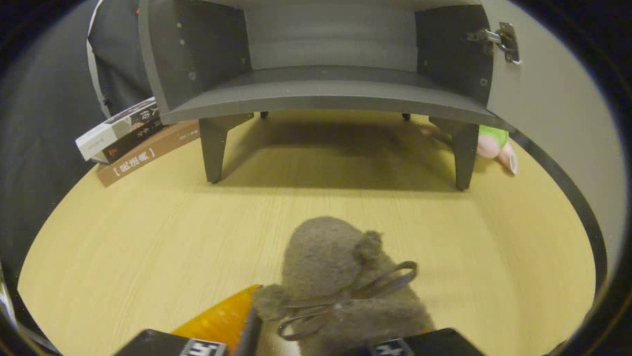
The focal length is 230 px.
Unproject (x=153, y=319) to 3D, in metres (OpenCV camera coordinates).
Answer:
(-0.135, 0.131, 0.114)

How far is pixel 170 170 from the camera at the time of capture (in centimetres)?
33.1

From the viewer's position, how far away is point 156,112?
355 mm

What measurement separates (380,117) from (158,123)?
1.601 feet

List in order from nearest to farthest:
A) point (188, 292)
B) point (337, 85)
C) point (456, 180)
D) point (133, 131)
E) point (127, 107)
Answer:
1. point (188, 292)
2. point (337, 85)
3. point (456, 180)
4. point (133, 131)
5. point (127, 107)

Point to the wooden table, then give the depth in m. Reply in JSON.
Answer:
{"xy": [137, 239], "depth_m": 0.195}

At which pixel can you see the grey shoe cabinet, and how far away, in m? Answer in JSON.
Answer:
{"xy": [323, 98], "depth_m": 0.188}

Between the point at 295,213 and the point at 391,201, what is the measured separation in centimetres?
11.4

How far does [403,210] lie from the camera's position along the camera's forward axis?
0.244m

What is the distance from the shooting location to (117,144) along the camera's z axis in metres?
0.300

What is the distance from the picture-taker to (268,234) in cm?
21.2

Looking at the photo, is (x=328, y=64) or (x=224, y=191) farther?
(x=328, y=64)

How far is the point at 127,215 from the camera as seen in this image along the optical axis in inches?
9.19

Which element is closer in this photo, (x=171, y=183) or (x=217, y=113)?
(x=217, y=113)

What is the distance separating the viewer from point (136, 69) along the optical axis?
483 mm

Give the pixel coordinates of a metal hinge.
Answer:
[499,39]

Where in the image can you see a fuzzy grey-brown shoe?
(341, 281)

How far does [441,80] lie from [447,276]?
1.094 ft

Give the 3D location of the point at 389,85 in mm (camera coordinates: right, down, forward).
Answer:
(87, -127, 235)

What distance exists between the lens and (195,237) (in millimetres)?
204

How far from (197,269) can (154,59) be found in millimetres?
245
